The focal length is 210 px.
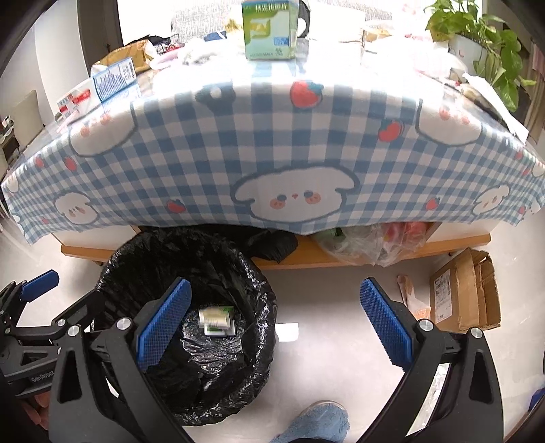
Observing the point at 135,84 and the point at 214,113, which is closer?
the point at 214,113

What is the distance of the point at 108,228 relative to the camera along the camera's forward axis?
311 millimetres

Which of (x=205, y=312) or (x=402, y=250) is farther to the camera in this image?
(x=205, y=312)

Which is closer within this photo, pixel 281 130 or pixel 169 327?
pixel 169 327

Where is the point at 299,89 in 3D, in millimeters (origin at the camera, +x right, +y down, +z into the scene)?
(15, -94, 127)

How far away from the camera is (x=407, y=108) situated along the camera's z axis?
0.130 meters

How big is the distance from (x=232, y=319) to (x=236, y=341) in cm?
5.4

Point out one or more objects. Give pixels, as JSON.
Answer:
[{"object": "green carton", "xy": [268, 30]}]

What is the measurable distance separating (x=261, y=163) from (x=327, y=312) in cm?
41.2

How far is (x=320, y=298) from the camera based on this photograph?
0.483 metres

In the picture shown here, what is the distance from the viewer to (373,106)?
0.133 meters

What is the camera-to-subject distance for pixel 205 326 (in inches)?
15.34

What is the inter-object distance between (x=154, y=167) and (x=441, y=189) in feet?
1.090

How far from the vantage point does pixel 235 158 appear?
0.175 meters

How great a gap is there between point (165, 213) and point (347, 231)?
262mm

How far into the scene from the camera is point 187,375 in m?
0.291

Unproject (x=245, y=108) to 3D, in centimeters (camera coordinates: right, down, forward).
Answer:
(-2.4, -8.3, 13.7)

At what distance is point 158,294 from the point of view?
342 millimetres
